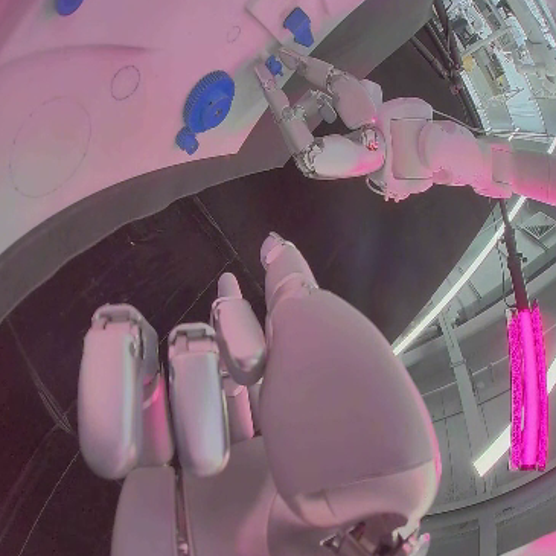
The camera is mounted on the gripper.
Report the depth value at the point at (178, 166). 0.249 m.
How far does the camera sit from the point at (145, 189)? 0.221 m.
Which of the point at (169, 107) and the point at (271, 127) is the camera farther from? The point at (271, 127).
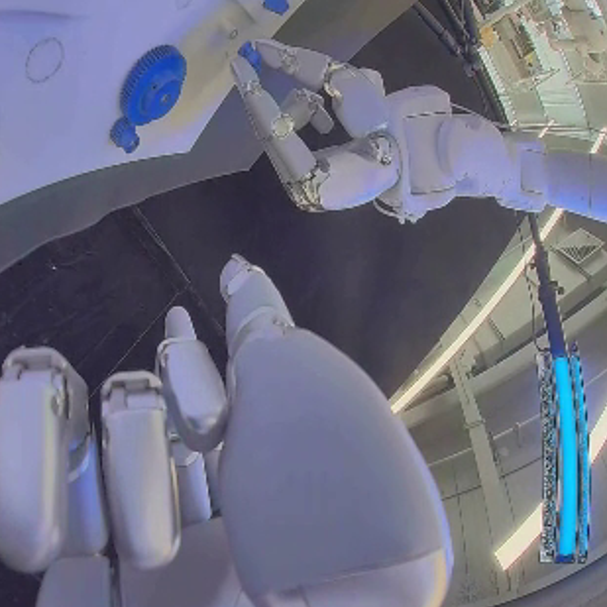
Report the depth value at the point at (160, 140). 0.258 m.
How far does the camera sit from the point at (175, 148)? 0.303 m.
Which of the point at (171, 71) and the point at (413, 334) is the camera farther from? The point at (413, 334).
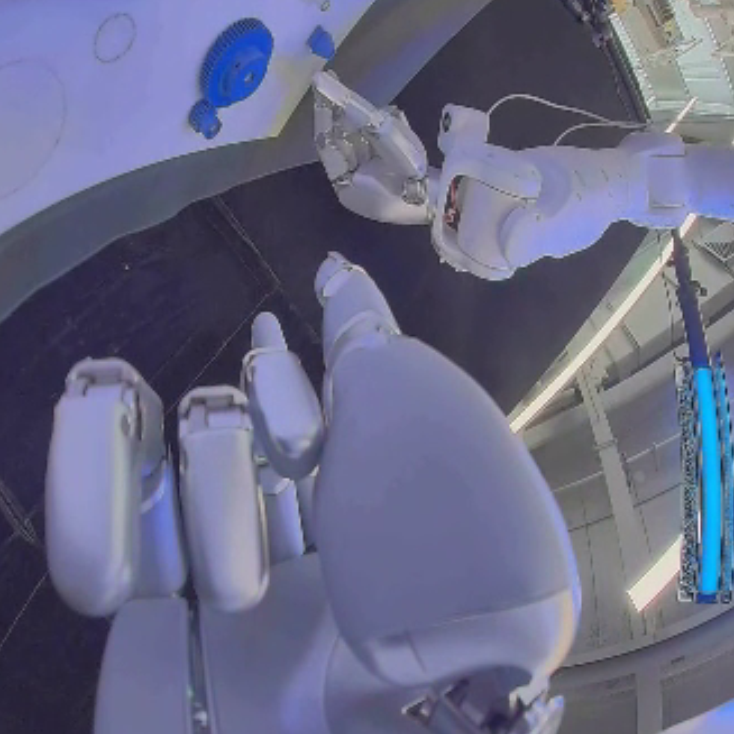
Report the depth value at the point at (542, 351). 1.087 m.
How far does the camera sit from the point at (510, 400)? 1.233 m.
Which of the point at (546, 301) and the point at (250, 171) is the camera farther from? The point at (546, 301).
